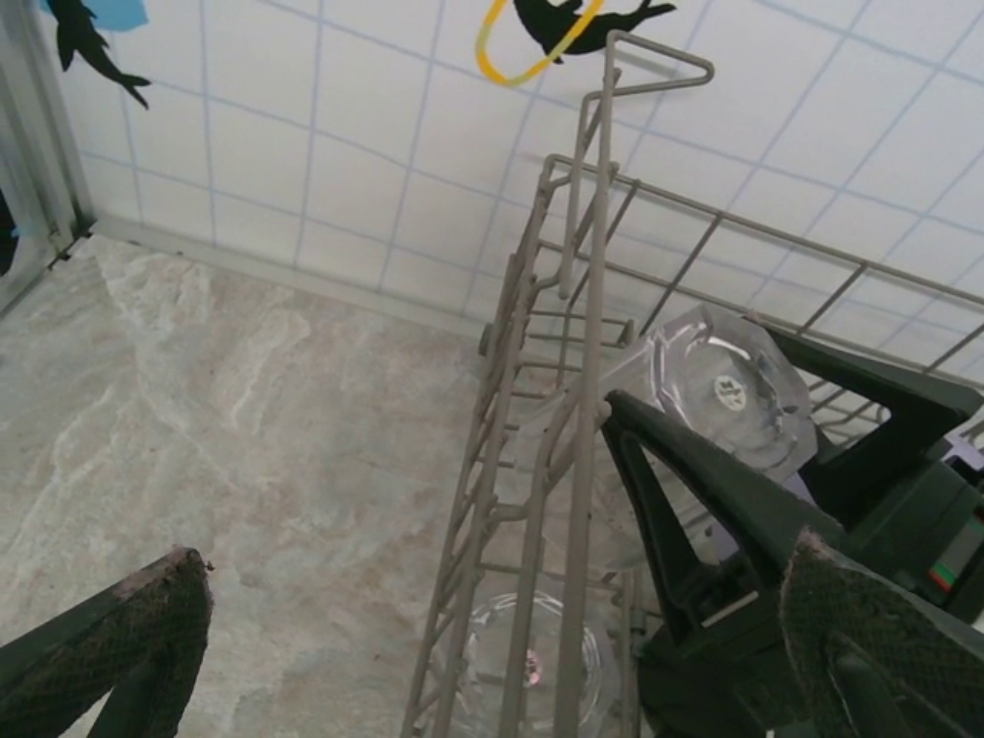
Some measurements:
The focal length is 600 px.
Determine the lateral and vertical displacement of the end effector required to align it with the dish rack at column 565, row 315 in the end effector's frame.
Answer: 5.7cm to the right, 10.9cm down
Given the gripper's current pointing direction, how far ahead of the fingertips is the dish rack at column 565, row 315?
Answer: 37.9cm
